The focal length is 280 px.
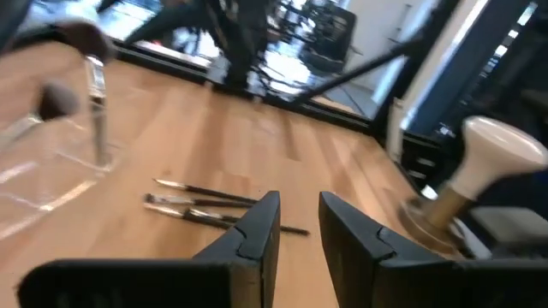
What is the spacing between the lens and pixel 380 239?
67 mm

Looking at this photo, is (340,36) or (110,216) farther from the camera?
(340,36)

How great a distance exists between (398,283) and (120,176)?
0.314 metres

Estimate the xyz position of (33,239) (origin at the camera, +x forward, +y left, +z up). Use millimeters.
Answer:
(216, 190, -65)

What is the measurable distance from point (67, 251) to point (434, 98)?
3.309 meters

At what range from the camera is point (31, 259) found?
20.3 cm

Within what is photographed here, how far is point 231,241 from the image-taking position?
6.6cm

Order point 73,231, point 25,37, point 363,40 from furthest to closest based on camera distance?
point 363,40 → point 25,37 → point 73,231

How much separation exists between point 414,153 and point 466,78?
2583mm

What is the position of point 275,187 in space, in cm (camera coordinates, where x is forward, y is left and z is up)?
(37.8, 0.1, -4.2)

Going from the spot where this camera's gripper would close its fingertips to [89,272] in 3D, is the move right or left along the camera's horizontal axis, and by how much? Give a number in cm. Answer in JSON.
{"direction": "left", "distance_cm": 3.4}

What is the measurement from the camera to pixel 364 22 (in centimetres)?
381.6

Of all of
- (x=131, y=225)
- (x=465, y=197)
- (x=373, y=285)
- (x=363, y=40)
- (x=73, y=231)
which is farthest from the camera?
(x=363, y=40)

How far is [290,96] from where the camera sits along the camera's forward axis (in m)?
0.648

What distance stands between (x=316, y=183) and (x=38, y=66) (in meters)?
0.474

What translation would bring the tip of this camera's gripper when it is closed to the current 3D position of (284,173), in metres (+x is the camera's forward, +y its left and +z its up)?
(0.307, -0.003, -0.006)

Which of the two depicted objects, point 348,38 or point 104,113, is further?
point 348,38

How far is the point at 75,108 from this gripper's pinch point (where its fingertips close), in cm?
19.8

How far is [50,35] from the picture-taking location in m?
0.526

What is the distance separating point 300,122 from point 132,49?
1.296 feet

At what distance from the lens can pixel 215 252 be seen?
0.061 meters

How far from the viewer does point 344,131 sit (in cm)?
65.4

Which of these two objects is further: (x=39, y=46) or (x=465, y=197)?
(x=39, y=46)

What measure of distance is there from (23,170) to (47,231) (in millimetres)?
83

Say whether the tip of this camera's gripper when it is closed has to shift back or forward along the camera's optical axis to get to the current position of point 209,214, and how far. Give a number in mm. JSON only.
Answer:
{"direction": "forward", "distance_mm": 184}

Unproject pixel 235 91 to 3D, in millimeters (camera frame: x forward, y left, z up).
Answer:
(606, 87, 141)

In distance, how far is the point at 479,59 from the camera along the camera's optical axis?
259.0 cm
